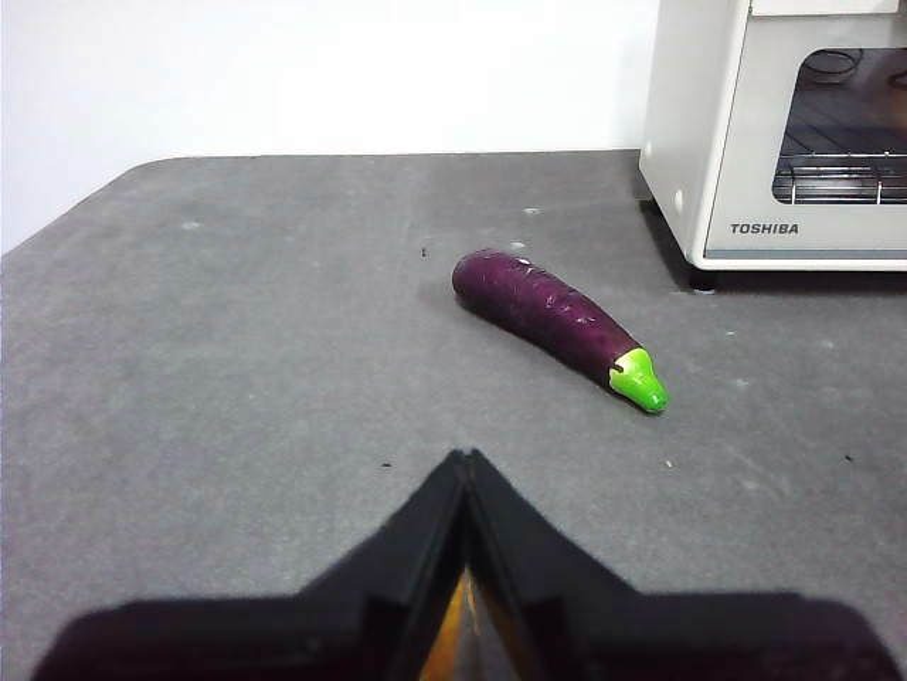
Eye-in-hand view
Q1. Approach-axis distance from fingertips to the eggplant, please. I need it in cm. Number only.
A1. 24.5

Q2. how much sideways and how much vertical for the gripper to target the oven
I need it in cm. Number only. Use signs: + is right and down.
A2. (+14.5, -4.7)

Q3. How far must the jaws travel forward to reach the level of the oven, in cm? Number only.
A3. 29.7

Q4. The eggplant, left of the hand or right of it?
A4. right

